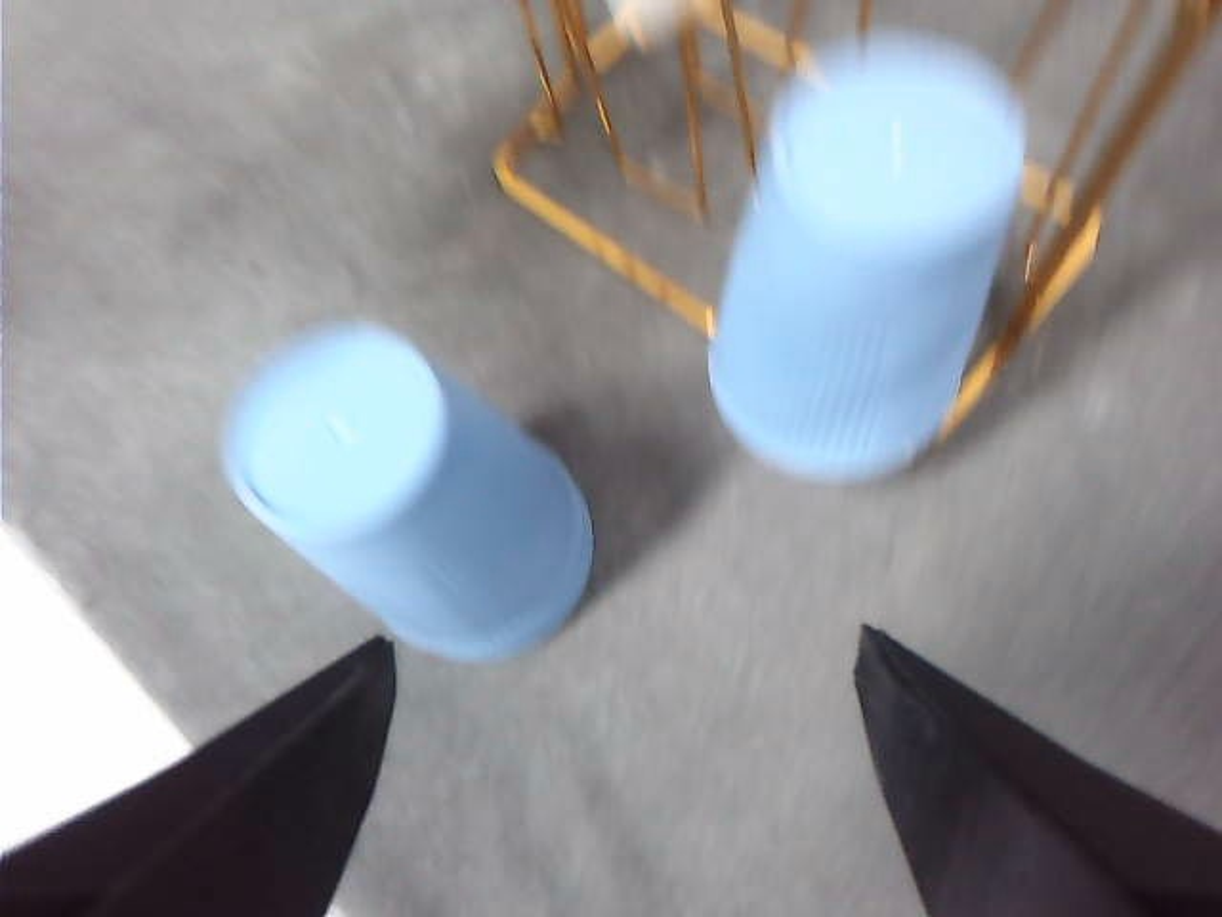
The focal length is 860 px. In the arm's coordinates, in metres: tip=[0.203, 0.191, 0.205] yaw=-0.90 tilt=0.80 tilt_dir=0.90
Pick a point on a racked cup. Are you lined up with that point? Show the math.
Racked cup: at (869, 251)
Spot straight below the gripper: (747, 757)
Error right in the image ≈ 0.044 m
Error up in the image ≈ 0.097 m
Image right, in the arm's axes = (cos(yaw), sin(yaw)) = (cos(-0.90), sin(-0.90)) = (0.622, -0.783)
Image up, in the arm's axes = (-sin(yaw), cos(yaw)) = (0.783, 0.622)
Move = error right × image right + error up × image up = 0.044 × (0.622, -0.783) + 0.097 × (0.783, 0.622) = (0.103, 0.026) m
Target = tip + move = (0.203, 0.191) + (0.103, 0.026) = (0.306, 0.217) m
Distance to move = √(0.103² + 0.026²) = 0.106 m
Lined up (within 0.02 m)? 0.106 ≥ 0.02, so no
